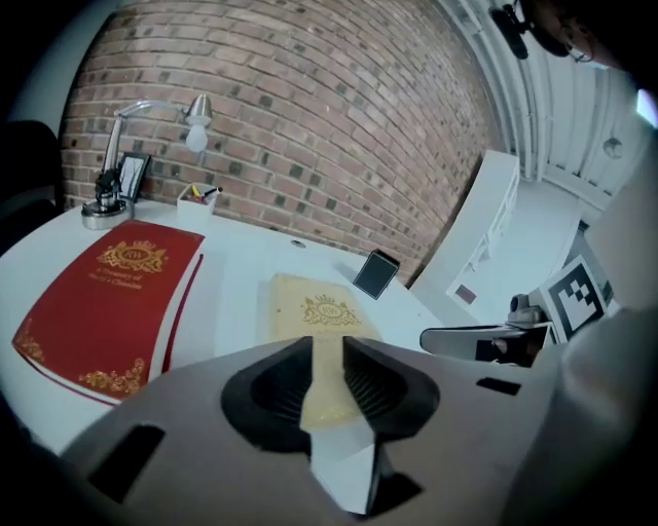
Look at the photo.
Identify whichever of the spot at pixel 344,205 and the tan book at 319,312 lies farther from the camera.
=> spot at pixel 344,205
